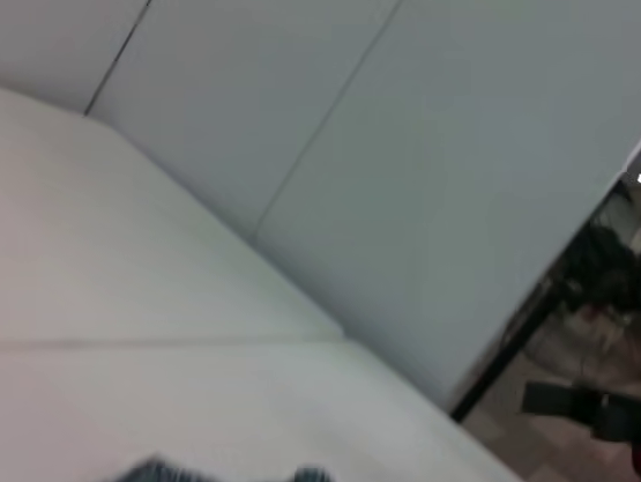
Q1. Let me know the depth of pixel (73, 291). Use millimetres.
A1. The camera is 590 millimetres from pixel (73, 291).

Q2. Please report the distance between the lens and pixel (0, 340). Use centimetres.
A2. Looks like 47.3 centimetres.

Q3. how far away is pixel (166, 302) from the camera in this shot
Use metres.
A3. I'd say 0.678 metres.

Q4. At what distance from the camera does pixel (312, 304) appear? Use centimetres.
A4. About 93.9 centimetres.

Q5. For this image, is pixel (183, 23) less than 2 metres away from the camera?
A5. Yes

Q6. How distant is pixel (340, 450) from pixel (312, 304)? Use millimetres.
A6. My estimate is 340 millimetres.

